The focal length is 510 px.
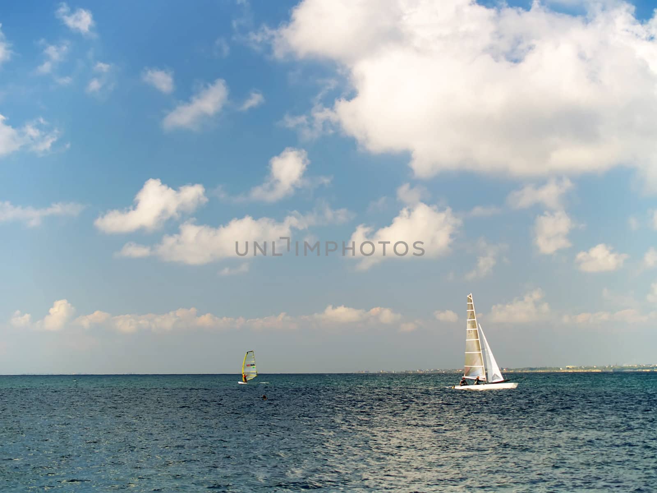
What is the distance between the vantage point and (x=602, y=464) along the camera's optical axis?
39.2m

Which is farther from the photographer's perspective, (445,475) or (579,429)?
(579,429)

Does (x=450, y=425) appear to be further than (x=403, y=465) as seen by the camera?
Yes

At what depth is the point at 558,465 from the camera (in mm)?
38875

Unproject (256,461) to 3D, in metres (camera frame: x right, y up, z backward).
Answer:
(-5.86, -17.61, -41.44)

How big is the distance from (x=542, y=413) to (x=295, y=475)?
52.7 m

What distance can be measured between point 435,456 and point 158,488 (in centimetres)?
2272

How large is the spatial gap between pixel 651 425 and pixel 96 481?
61397 mm

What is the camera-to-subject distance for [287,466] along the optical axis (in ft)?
131

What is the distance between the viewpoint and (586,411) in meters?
78.4

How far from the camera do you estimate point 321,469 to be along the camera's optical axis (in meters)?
38.3

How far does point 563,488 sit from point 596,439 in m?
21.4

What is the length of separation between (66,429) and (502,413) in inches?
2335

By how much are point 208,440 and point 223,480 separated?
18768 millimetres

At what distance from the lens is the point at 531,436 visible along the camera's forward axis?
172 ft

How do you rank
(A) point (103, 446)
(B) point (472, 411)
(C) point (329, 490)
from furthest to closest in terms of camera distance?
1. (B) point (472, 411)
2. (A) point (103, 446)
3. (C) point (329, 490)

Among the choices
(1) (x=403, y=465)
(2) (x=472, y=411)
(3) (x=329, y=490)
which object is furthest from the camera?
(2) (x=472, y=411)

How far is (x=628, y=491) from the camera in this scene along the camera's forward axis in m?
31.8

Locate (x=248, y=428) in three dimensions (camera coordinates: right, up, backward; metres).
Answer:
(-9.79, -22.28, -62.16)

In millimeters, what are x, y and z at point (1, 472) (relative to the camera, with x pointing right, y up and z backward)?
(-24880, -17196, -38562)

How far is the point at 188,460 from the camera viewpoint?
42312mm

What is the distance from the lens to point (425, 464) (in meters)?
39.8

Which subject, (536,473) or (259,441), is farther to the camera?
(259,441)
